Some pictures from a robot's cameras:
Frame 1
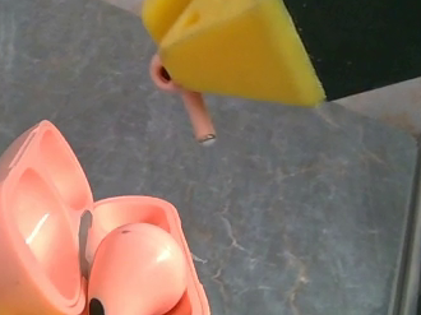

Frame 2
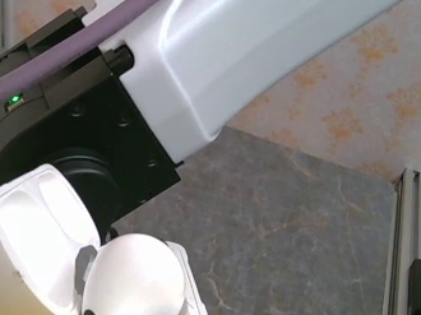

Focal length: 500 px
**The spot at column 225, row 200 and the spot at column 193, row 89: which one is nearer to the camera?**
spot at column 193, row 89

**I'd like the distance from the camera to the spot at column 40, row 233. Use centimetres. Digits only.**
7.0

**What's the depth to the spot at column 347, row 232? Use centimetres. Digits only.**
61.0

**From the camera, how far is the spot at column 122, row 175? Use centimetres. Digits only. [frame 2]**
18.1

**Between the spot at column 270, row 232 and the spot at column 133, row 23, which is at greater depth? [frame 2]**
spot at column 270, row 232

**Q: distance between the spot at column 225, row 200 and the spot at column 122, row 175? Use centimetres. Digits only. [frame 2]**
43.2

